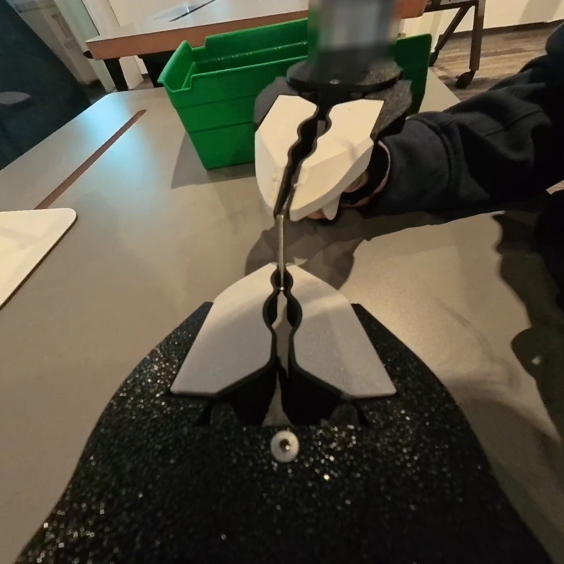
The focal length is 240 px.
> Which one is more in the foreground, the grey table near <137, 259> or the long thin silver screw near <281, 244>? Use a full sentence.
Comparing how far the grey table near <137, 259> and the long thin silver screw near <281, 244> are from the camera, the nearer is the long thin silver screw.
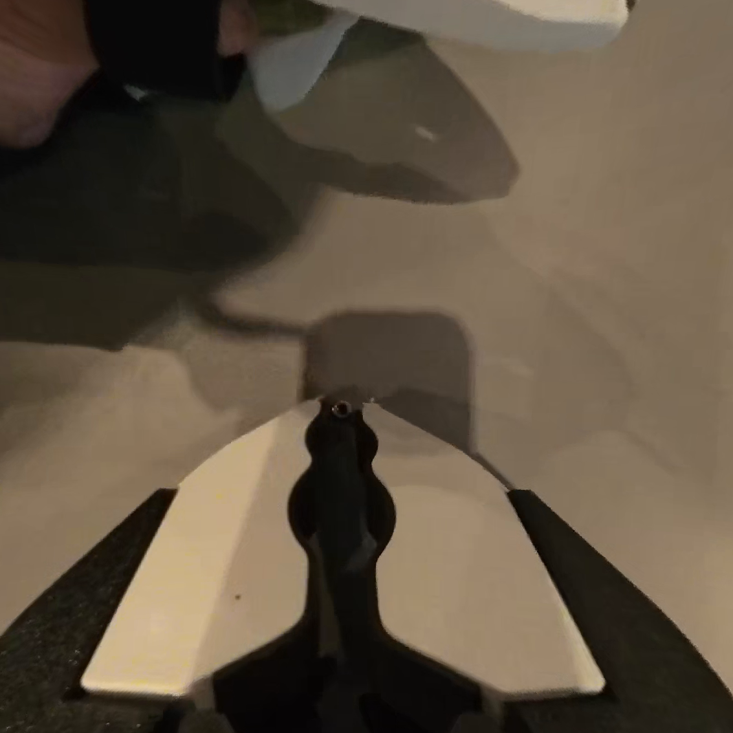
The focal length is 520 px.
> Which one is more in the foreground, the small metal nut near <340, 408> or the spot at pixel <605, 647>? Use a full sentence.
Comparing how far the small metal nut near <340, 408> and the spot at pixel <605, 647> are from the camera, the nearer is the spot at pixel <605, 647>.
